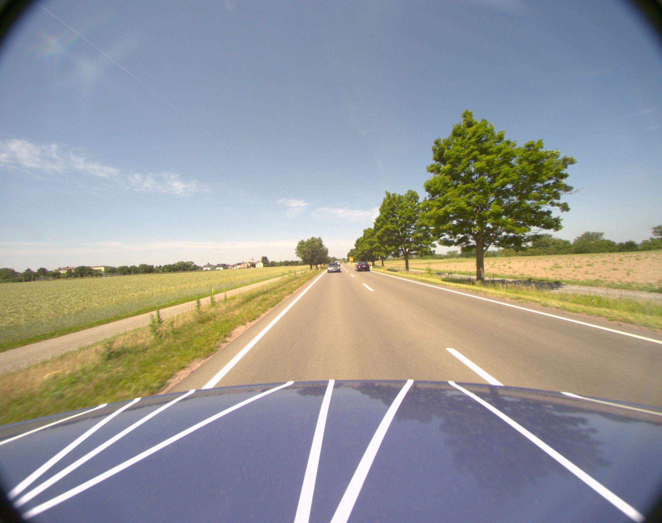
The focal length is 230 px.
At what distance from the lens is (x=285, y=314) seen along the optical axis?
7.63 metres

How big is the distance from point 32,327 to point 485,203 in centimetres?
2136

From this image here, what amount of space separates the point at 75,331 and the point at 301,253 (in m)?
42.8

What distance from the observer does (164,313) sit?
46.1 feet

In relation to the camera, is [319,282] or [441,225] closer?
[441,225]

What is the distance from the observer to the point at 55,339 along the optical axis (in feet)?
30.7

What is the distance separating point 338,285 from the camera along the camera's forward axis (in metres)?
15.9

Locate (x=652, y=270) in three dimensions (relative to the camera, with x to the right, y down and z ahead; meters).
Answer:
(32.21, 0.61, 23.36)

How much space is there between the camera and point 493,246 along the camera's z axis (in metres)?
14.4

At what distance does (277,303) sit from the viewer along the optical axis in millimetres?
9365

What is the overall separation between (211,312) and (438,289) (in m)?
10.8

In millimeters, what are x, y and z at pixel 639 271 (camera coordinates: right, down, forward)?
(30778, 694, 23273)

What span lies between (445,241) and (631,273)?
20.7 m

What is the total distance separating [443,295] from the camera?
10.5 meters

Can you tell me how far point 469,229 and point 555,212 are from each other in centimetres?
482

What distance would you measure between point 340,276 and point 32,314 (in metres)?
20.6

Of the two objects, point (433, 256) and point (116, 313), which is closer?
point (116, 313)

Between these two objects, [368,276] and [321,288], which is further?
[368,276]

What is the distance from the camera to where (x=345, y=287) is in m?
14.8

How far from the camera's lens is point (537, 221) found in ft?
44.5

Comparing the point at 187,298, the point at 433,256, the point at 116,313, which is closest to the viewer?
the point at 116,313

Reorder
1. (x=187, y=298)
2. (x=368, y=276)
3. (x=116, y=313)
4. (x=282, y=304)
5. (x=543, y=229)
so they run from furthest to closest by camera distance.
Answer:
(x=368, y=276), (x=187, y=298), (x=543, y=229), (x=116, y=313), (x=282, y=304)

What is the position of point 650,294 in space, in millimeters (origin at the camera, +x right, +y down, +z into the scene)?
(16640, 1594, 12143)
